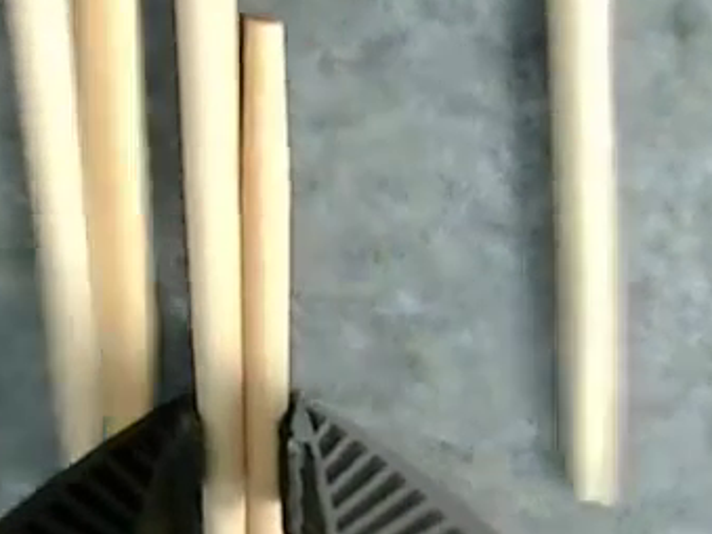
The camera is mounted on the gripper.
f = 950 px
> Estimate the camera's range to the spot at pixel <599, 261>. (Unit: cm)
12.0
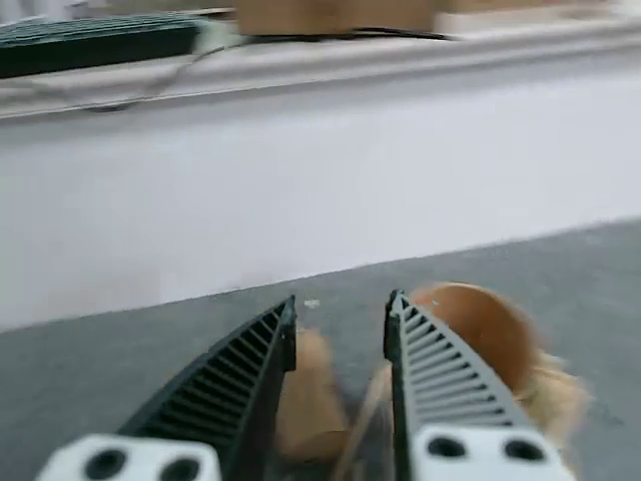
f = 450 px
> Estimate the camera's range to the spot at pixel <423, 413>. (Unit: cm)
8.3
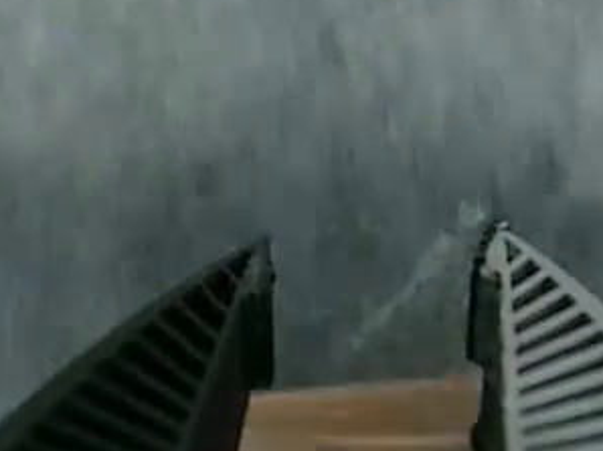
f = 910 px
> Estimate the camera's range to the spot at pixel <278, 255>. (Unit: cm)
18.8
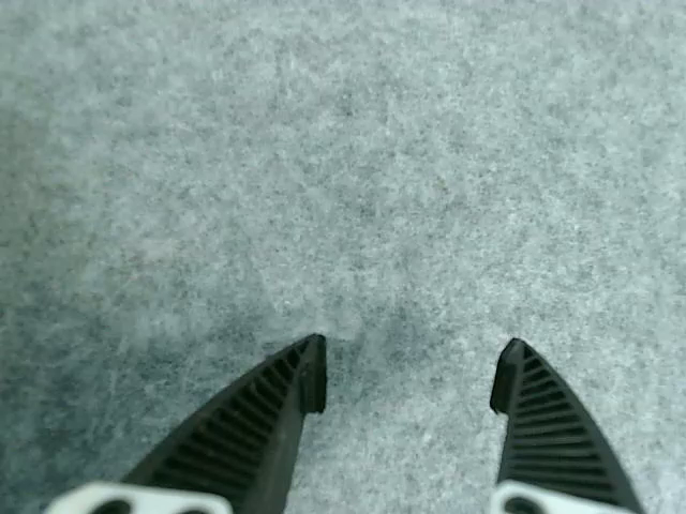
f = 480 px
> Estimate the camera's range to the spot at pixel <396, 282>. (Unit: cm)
14.7
